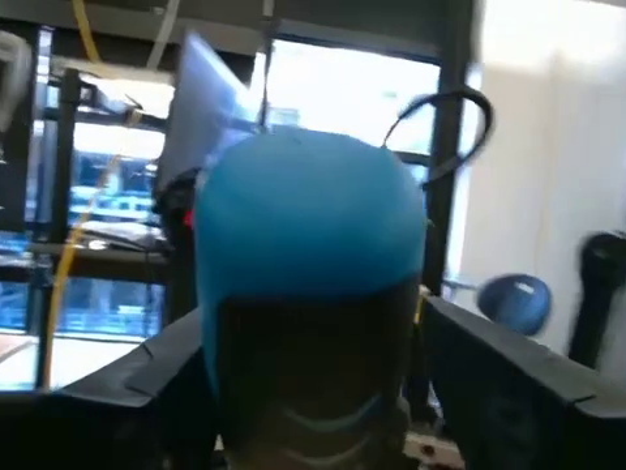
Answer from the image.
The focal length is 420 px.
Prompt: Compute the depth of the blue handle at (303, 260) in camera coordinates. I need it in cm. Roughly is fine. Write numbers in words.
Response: seven centimetres

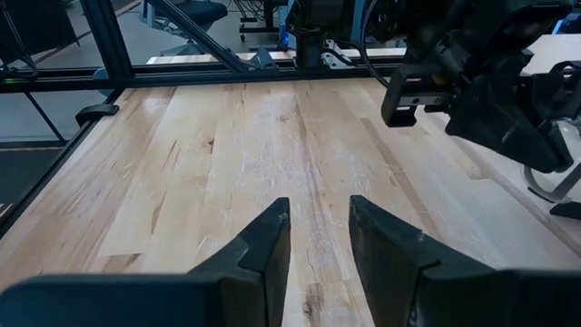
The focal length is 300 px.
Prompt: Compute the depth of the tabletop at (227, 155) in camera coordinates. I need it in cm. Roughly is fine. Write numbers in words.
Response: thirty-eight centimetres

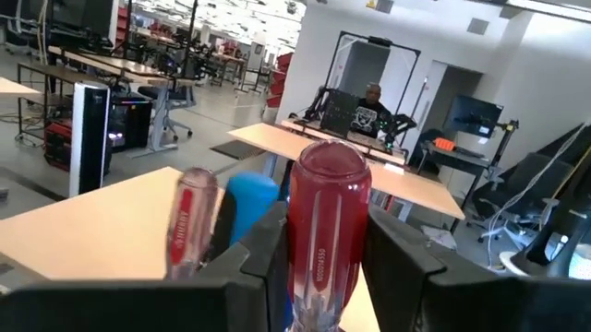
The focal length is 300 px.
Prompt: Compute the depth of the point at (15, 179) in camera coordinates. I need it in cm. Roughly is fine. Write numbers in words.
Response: two hundred ten centimetres

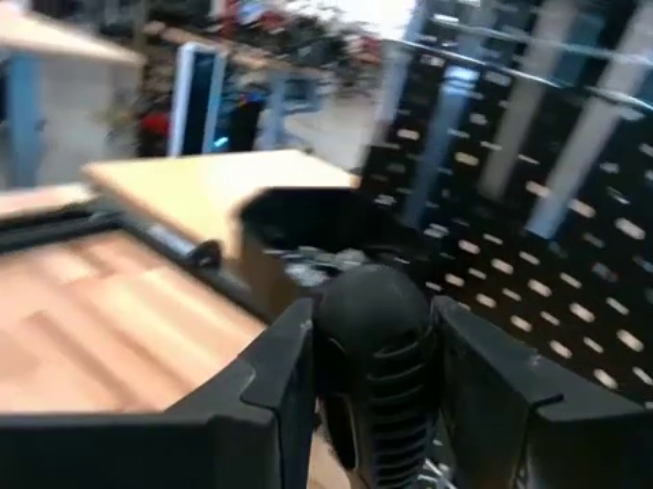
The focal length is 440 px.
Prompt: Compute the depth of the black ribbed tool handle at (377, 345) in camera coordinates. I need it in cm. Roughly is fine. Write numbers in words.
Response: nine centimetres

